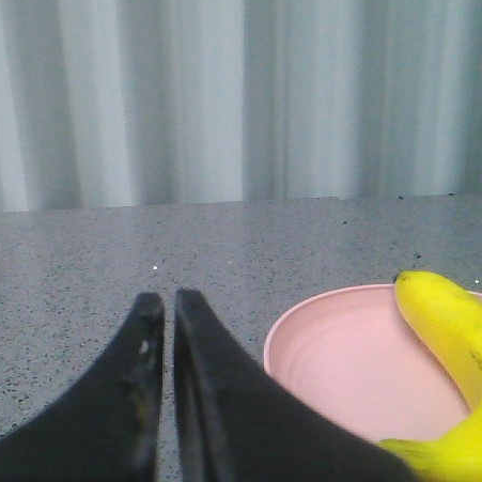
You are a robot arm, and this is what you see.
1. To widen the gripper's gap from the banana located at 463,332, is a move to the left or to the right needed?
left
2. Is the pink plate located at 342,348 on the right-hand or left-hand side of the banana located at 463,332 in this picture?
left
